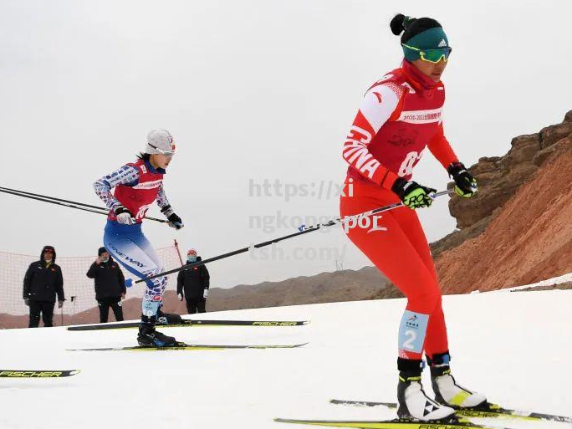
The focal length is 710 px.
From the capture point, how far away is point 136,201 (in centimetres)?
873

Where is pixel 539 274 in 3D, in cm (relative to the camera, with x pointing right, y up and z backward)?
(880, -208, -2425)

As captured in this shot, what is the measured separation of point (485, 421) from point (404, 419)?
46 cm

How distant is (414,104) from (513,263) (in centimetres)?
2415

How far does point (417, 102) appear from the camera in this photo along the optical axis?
4.37m

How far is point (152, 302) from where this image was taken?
8.68 metres

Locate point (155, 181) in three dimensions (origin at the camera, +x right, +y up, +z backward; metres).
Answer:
(-1.60, 0.40, -8.80)

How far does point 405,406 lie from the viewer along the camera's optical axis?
4036 mm

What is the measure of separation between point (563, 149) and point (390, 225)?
3050 cm

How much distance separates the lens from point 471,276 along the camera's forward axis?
1193 inches

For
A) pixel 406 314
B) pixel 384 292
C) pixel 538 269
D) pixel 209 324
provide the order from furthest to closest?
pixel 384 292
pixel 538 269
pixel 209 324
pixel 406 314

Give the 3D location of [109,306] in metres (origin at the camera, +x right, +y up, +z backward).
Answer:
(-3.48, -1.81, -14.08)

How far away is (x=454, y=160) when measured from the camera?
4828 millimetres

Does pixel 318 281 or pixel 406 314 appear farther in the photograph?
pixel 318 281

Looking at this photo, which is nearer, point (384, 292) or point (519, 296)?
point (519, 296)

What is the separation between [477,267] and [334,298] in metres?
24.5

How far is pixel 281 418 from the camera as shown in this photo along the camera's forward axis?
14.2ft

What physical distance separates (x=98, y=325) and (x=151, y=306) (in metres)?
3.31

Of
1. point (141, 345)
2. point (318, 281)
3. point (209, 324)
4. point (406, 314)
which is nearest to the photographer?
point (406, 314)

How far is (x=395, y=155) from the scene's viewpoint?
4.45m

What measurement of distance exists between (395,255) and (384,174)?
51 centimetres

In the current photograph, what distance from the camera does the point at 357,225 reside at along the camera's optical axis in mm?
4427

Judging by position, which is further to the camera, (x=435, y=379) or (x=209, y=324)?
(x=209, y=324)
